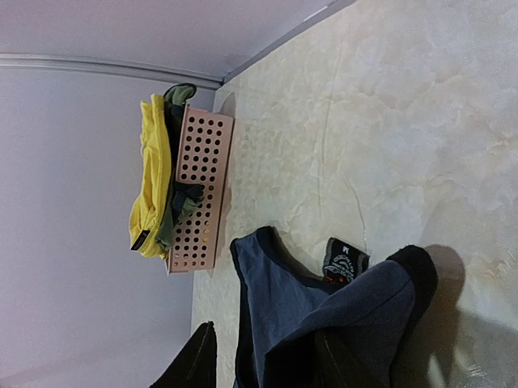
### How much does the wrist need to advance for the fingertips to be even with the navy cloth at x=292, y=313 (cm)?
Around 10.7 centimetres to go.

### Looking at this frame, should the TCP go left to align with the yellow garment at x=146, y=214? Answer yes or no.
Yes.

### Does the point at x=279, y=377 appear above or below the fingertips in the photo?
In the photo, the point at x=279, y=377 is below the fingertips.

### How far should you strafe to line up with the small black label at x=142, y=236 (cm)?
Around 16.8 centimetres left.

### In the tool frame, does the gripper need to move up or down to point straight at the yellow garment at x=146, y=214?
Go down.

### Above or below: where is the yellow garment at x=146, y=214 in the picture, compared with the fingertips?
The yellow garment at x=146, y=214 appears above the fingertips in the picture.

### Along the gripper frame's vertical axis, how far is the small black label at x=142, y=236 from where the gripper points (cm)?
Move the gripper 12.4 centimetres down.

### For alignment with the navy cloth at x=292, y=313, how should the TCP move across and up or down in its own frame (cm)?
Shift 2.9 centimetres right and 11.4 centimetres down.

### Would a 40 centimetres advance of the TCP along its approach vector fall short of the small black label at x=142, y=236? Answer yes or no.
No.

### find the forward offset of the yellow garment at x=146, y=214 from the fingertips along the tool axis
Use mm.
285 millimetres more.

